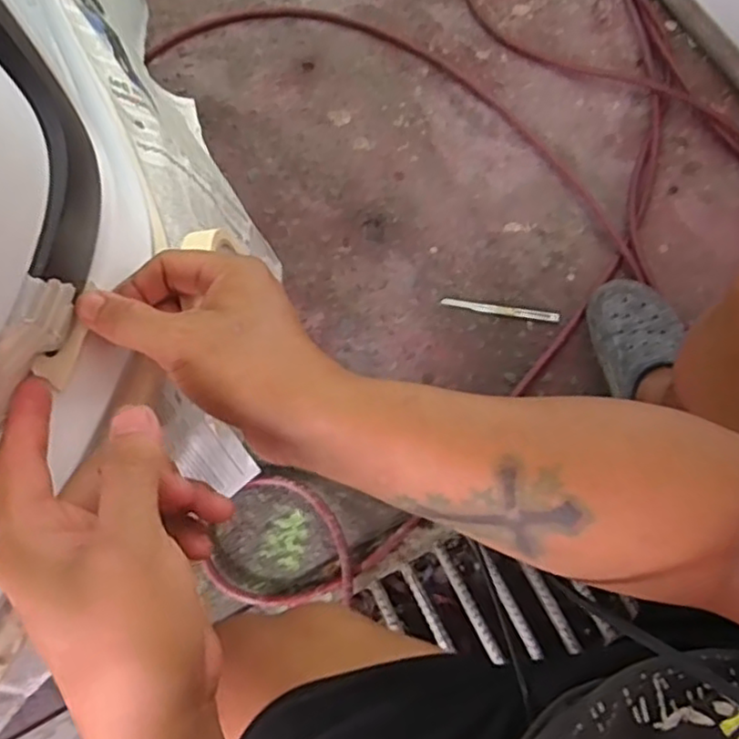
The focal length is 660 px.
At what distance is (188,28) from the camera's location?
1.11 meters

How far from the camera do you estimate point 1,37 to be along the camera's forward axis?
27.3 centimetres

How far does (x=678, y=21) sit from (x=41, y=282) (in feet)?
3.63

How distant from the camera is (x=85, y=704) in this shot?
259 mm

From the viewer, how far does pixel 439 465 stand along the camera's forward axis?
31.6 centimetres

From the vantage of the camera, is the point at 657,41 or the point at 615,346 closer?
the point at 615,346

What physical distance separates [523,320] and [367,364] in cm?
22.7

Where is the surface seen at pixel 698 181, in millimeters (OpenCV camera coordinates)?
(488, -278, 939)

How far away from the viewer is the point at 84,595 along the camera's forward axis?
0.827ft

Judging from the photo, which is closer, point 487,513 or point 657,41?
point 487,513

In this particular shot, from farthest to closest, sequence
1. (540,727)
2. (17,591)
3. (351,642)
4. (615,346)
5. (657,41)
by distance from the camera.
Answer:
(657,41)
(615,346)
(351,642)
(540,727)
(17,591)

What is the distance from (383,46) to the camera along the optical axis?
1.05 meters

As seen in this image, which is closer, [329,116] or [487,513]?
[487,513]

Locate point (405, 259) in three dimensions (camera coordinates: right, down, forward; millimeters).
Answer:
(54, -160, 946)

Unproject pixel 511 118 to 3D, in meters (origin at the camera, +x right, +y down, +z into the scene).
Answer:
(0.224, -0.395, 1.008)

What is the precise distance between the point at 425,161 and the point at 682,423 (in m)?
0.77

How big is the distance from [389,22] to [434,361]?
0.61m

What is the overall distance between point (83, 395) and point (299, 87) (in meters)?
0.85

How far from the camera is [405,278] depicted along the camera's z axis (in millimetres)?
937

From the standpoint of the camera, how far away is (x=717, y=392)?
0.45 metres

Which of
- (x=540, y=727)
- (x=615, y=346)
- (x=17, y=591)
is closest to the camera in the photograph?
(x=17, y=591)

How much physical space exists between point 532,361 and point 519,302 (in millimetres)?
92

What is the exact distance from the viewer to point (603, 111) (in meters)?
0.99
